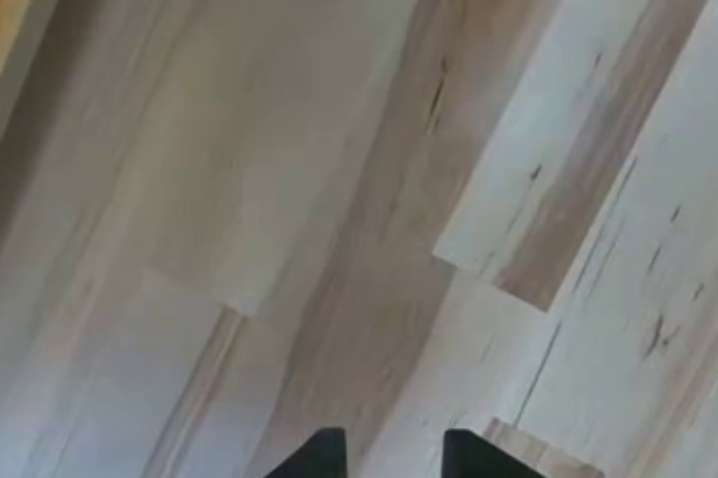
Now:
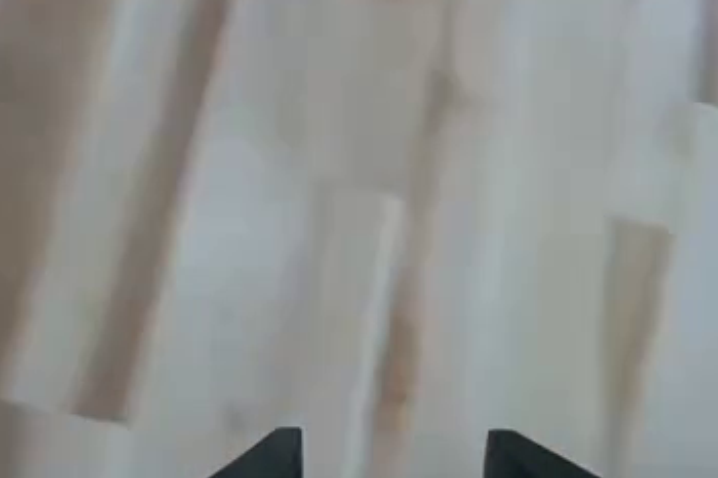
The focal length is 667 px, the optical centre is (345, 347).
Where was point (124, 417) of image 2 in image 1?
[548, 306]
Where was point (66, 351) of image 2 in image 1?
[508, 218]
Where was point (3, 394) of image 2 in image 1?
[440, 247]
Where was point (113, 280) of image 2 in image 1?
[574, 152]
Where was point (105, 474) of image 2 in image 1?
[515, 356]
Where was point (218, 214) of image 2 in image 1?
[706, 102]
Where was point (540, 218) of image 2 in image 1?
out of view
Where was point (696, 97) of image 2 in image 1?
out of view
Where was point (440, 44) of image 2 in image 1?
out of view
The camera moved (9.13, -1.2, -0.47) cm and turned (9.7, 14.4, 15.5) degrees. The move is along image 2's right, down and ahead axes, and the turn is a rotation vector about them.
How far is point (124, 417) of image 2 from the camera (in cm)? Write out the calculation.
Match in image 1: (548, 306)
Lens distortion: small
Corrected for the turn = (548, 306) rotated by (-9.7, -14.4, -15.5) degrees = (373, 389)
Parallax in x = 373 - 124 = 249 px
Pixels from centre = 373 - 345 = 28 px
Depth = (focal length * move right - pixels from centre * move ahead) / parallax = (667 * 9.13 - 28 * (-0.47)) / 249 = (6089.71 - (-13.16)) / 249 = 6102.87 / 249 = 24.5 cm
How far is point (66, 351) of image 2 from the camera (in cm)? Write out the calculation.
Match in image 1: (508, 218)
Lens distortion: small
Corrected for the turn = (508, 218) rotated by (-9.7, -14.4, -15.5) degrees = (314, 319)
Parallax in x = 314 - 66 = 248 px
Pixels from centre = 314 - 345 = -31 px
Depth = (focal length * move right - pixels from centre * move ahead) / parallax = (667 * 9.13 - (-31) * (-0.47)) / 248 = (6089.71 - 14.57) / 248 = 6075.14 / 248 = 24.5 cm
